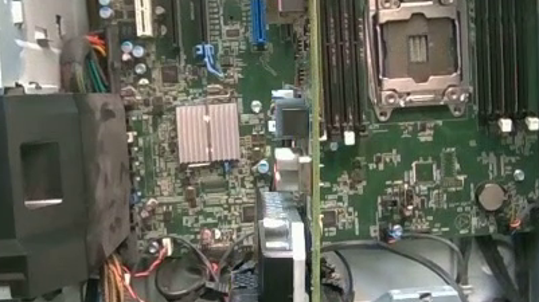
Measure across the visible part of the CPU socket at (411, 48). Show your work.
True span: about 7.7 cm
Opposite edges: (366, 50), (468, 46)
Span in the image = sqrt((468 - 366)^2 + (50 - 46)^2) = 102 px
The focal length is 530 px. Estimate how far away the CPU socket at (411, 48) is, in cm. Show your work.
Depth = focal length * true span / span in the image = 530 * 7.7 / 102 = 40.0 cm
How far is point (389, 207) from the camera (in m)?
0.40
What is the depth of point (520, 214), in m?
0.39
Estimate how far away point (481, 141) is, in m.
0.40
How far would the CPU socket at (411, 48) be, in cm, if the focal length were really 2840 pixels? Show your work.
Depth = focal length * true span / span in the image = 2840 * 7.7 / 102 = 214.4 cm
